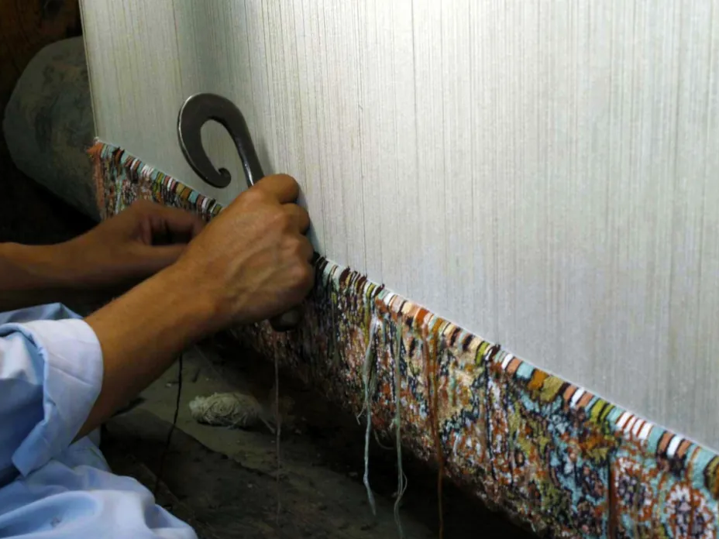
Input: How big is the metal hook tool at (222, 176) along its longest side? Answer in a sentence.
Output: The longest measurement of the metal hook tool at (222, 176) is around 190 mm.
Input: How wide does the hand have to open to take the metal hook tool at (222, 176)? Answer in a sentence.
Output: From the image, the width of the metal hook tool at (222, 176) is estimated at 49 mm.
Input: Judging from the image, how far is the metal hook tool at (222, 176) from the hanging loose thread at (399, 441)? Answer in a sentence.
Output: The distance from the metal hook tool at (222, 176) to the hanging loose thread at (399, 441) is 246 mm.
